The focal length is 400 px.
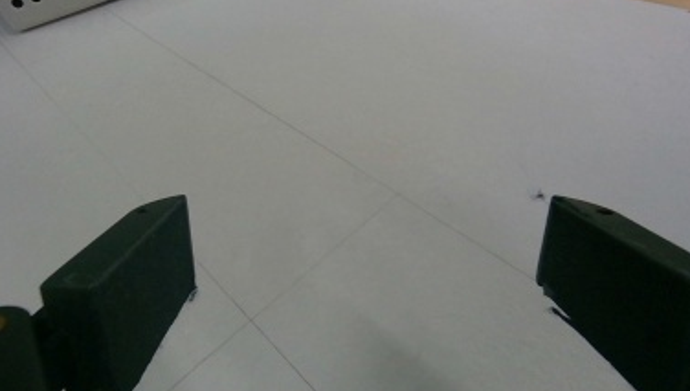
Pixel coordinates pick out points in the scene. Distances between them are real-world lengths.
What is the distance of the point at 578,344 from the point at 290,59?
9.81 inches

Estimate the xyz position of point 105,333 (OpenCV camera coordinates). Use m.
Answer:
(-0.038, 0.022, 0.061)

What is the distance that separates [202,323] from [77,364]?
104 millimetres

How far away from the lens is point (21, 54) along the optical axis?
31.4 centimetres

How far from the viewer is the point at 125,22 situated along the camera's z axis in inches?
13.59

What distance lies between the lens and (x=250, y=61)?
297 mm

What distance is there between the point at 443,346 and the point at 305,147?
0.427 feet

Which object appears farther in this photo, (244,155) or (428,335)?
(244,155)

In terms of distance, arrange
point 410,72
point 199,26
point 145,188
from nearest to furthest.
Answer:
point 145,188, point 410,72, point 199,26

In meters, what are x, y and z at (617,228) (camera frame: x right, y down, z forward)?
(0.053, 0.006, 0.080)

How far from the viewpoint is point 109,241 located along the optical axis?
0.072m

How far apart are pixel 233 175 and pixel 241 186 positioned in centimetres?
1.0

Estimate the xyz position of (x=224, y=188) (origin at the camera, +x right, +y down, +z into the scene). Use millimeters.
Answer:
(-65, -4, 212)

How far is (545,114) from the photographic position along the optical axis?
0.243 meters

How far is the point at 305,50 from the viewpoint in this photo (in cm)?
30.4

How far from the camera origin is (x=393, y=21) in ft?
1.085

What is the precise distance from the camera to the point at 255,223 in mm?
195

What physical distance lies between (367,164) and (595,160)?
0.121 metres

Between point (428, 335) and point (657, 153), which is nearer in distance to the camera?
point (428, 335)

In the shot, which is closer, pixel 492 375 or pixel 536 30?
pixel 492 375

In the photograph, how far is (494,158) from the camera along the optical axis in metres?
0.220

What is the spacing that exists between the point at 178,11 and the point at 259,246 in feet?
0.926

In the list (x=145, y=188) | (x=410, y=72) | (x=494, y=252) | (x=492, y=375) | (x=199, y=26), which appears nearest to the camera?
(x=492, y=375)
